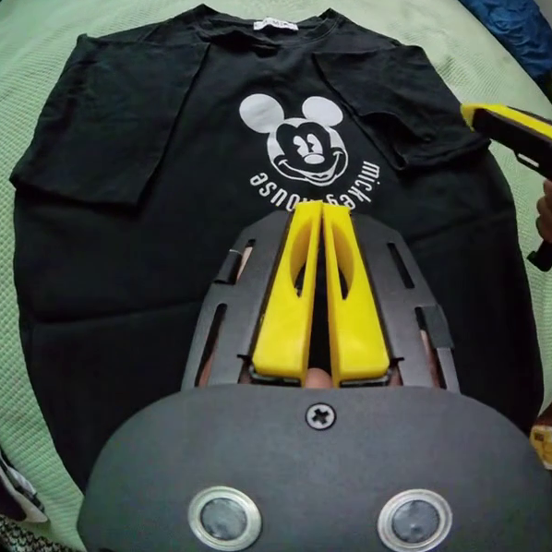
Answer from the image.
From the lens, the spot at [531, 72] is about 406 millimetres away.
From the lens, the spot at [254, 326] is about 78 millimetres away.
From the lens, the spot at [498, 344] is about 231 millimetres away.
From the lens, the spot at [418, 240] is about 240 millimetres away.
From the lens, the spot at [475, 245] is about 241 millimetres away.
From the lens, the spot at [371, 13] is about 329 millimetres away.
